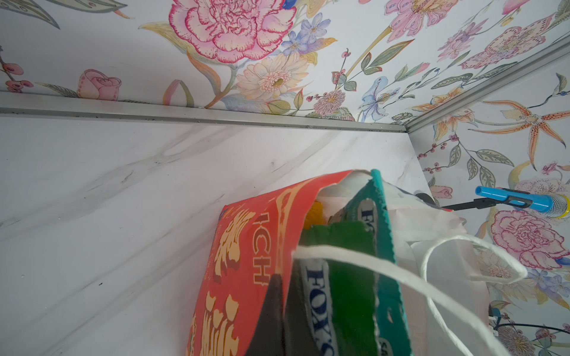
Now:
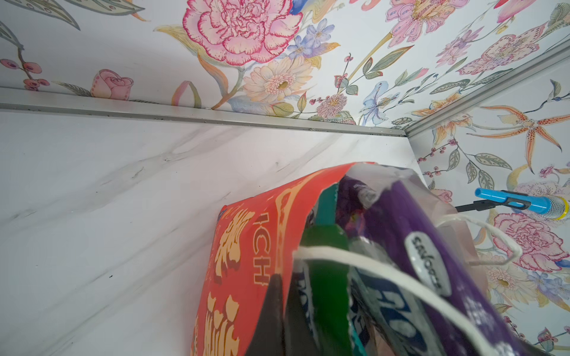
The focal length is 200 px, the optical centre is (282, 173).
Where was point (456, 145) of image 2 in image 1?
[457, 141]
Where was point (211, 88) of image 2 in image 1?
[203, 87]
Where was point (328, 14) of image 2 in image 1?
[324, 8]
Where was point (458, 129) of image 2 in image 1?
[459, 124]
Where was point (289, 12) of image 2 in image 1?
[281, 7]
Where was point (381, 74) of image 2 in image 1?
[380, 69]
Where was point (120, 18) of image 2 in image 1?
[102, 15]
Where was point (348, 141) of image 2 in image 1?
[347, 138]
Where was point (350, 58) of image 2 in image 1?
[348, 53]
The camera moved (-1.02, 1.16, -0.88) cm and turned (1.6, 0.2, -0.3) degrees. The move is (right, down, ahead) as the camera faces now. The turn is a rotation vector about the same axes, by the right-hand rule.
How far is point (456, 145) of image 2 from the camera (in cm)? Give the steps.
Match in image 1: (457, 141)
Lens distortion: small
Without the rotation = (457, 141) rotated by (-1.6, -0.2, 0.3) degrees = (455, 148)
Disparity in y = 148 - 145 = 3 px, too small to triangulate
Estimated depth: about 70.1 cm
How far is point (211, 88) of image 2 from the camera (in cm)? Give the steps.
Match in image 1: (203, 87)
Lens distortion: small
Without the rotation = (203, 87) rotated by (-1.6, -0.2, 0.3) degrees = (204, 93)
Disparity in x = 204 - 211 = -7 px, too small to triangulate
Estimated depth: about 36.3 cm
